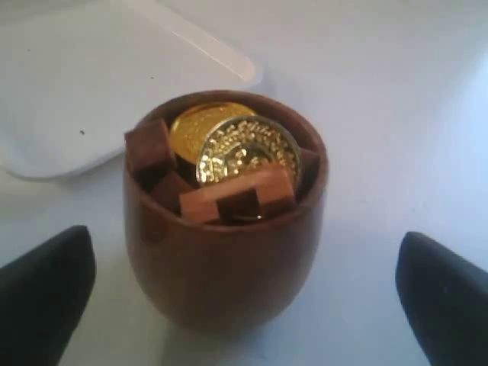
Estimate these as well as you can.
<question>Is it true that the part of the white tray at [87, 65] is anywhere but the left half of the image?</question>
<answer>no</answer>
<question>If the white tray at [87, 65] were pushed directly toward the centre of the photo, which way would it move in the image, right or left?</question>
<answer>right</answer>
